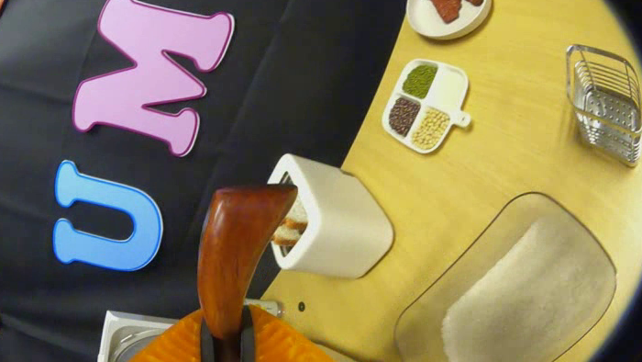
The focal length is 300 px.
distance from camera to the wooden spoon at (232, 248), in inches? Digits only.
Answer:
3.7
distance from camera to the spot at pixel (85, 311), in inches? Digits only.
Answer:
22.0
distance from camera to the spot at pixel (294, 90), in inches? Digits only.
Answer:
24.8
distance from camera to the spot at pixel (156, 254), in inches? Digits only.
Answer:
26.1
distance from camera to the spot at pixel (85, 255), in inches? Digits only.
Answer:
22.0
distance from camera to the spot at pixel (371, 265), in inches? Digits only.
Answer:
18.5
